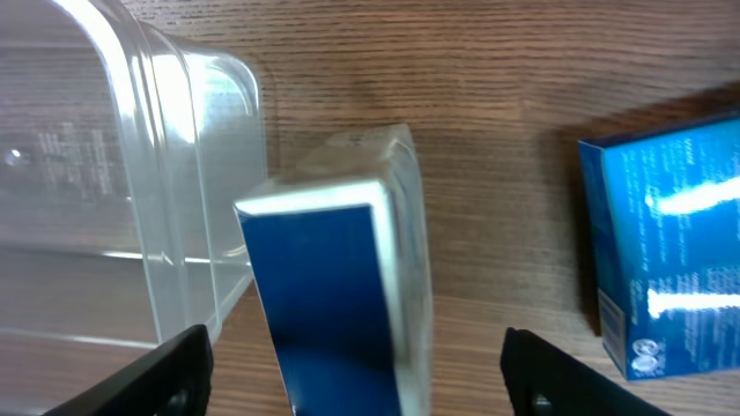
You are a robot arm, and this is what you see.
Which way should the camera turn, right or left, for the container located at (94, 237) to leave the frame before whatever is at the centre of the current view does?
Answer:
right
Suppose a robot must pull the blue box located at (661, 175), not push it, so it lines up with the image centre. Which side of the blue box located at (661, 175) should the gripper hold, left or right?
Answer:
left
